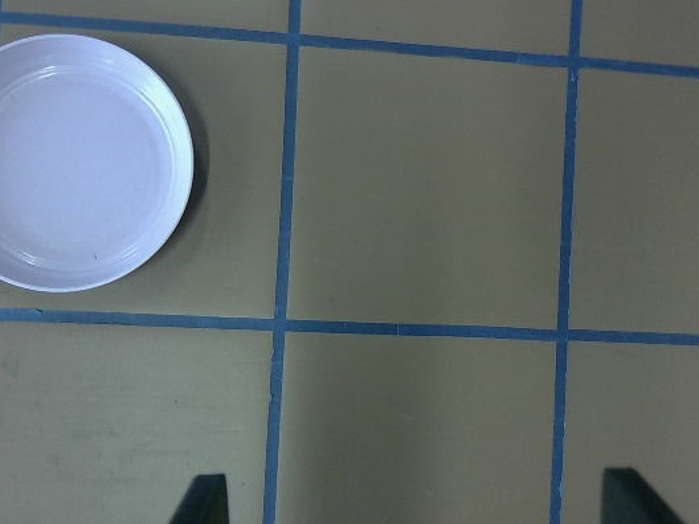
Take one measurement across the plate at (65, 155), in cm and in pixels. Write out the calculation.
Real span ≈ 19.7 cm
Edge pixels: (64, 35), (64, 290)
Span in pixels = 290 - 35 = 255 px
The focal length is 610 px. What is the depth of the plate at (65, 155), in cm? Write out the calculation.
Distance from the camera = focal length · real span / span in pixels = 610 · 19.7 / 255 = 47.1 cm
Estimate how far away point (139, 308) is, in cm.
49.0
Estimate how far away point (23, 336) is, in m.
0.48
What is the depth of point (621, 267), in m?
0.53
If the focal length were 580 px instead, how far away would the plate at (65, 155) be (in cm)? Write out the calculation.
Distance from the camera = focal length · real span / span in pixels = 580 · 19.7 / 255 = 44.8 cm
